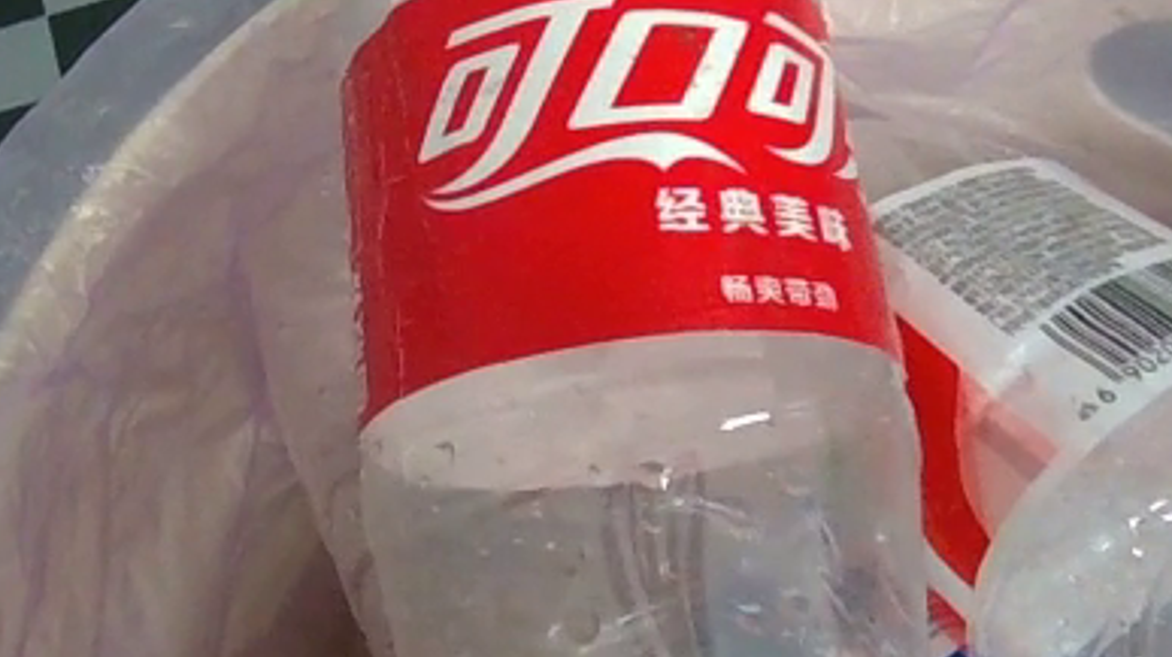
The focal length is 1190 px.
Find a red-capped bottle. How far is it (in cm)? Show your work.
Pixel: (601, 234)
Endpoints: (363, 375), (882, 299)
Span in pixels = sqrt((882 - 363)^2 + (375 - 299)^2) = 525 px
Real span ≈ 5.5 cm
Distance = focal length * real span / span in pixels = 1190 * 5.5 / 525 = 12.5 cm
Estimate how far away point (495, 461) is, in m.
0.115
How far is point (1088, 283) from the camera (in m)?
0.155
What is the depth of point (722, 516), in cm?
11.4
